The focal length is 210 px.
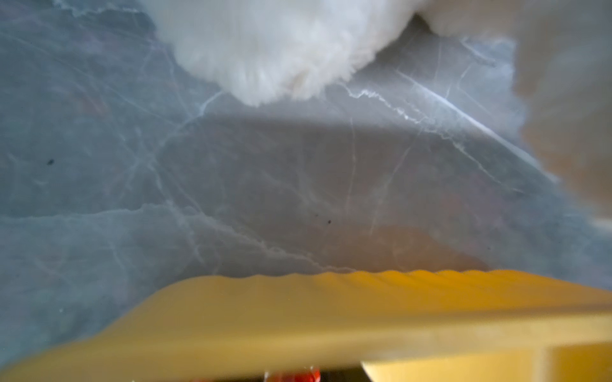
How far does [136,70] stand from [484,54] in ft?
0.590

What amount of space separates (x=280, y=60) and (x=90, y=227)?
0.099m

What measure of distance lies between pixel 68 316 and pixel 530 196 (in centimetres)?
23.9

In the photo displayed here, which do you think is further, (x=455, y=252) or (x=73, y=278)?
(x=455, y=252)

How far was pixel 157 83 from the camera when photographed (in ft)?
0.304

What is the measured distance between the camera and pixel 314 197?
4.09 inches

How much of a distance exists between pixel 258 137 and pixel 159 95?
0.148 feet

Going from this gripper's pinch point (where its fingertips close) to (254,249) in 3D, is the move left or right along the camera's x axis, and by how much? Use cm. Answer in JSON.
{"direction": "left", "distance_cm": 1.9}

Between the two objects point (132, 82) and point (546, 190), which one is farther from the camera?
point (546, 190)

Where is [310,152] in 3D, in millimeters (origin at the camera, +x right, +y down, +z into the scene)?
(7, -18, 104)

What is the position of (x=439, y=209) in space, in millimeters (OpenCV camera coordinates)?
(78, 9, 116)

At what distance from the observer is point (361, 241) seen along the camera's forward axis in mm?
108

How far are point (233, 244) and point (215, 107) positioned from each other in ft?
0.193

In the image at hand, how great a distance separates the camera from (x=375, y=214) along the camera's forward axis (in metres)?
0.109

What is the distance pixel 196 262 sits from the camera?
0.311 ft

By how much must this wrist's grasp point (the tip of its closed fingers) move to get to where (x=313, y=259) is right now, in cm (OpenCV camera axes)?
(0.8, -2.0, 0.8)

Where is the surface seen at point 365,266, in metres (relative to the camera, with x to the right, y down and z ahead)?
(0.035, 0.036, 0.108)

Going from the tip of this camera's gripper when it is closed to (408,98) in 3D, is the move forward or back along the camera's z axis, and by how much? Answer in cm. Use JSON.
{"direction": "forward", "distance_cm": 1.8}

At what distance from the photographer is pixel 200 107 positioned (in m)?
0.095

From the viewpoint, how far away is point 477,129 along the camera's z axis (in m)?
0.120

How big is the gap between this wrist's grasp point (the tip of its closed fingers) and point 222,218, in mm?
52

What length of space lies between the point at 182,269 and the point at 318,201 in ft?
0.222

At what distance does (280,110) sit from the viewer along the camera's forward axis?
3.99 inches

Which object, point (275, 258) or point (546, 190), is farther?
point (546, 190)

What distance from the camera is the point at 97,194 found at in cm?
8.9
